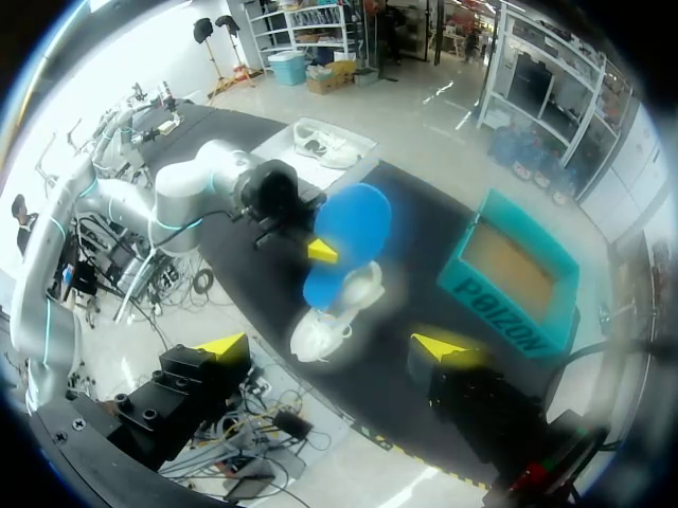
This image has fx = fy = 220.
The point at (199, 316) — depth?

It's 54.5 inches away.

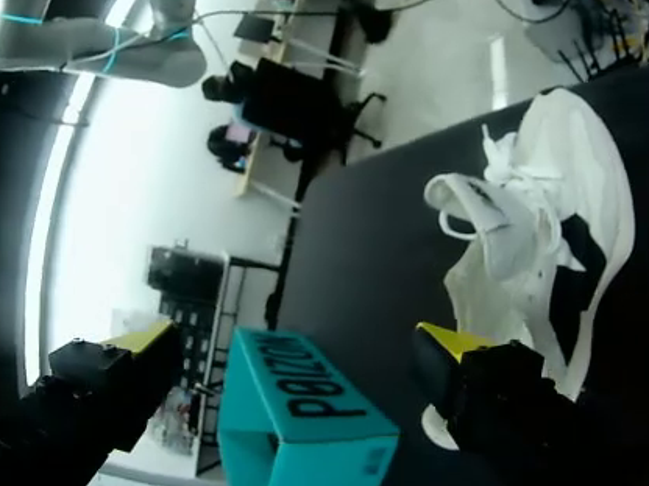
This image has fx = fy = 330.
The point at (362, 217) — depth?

It's 23.5 inches away.

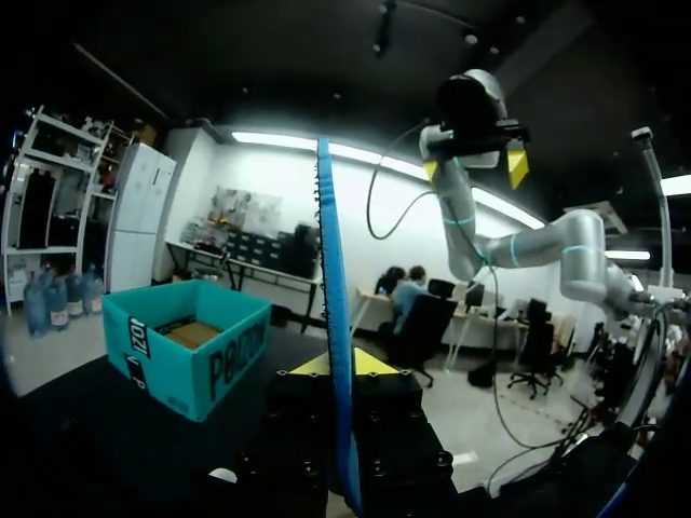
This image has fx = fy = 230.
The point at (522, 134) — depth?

It's 6.7 inches away.

